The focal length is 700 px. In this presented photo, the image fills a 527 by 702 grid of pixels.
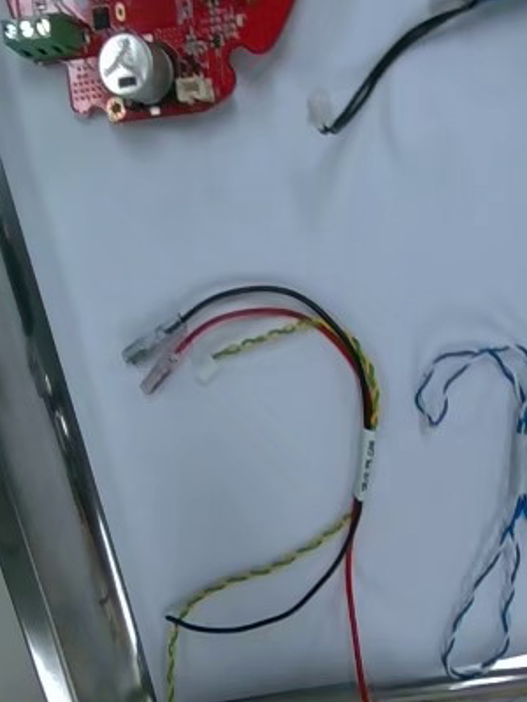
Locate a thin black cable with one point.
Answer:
(399, 48)

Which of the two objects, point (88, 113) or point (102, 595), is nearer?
point (88, 113)

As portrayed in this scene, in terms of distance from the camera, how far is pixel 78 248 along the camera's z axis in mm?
221

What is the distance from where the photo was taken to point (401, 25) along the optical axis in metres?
0.199

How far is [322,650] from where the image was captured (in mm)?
240

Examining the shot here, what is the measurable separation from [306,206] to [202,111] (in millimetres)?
41

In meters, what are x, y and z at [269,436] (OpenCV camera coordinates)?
(0.002, 0.028, 0.226)

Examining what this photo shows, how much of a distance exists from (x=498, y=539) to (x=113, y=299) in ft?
0.486

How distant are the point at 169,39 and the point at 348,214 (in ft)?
0.230

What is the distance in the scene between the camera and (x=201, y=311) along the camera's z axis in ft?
0.723

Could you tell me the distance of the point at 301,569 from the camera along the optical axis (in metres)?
0.235

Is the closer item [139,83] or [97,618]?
[139,83]

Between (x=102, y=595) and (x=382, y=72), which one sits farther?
(x=102, y=595)

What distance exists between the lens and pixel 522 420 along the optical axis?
21.7cm

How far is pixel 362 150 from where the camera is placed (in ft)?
0.676

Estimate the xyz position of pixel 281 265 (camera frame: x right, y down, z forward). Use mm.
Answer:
(6, -26, 215)

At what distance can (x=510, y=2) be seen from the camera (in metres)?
0.195

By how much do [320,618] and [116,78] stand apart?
18.3 cm
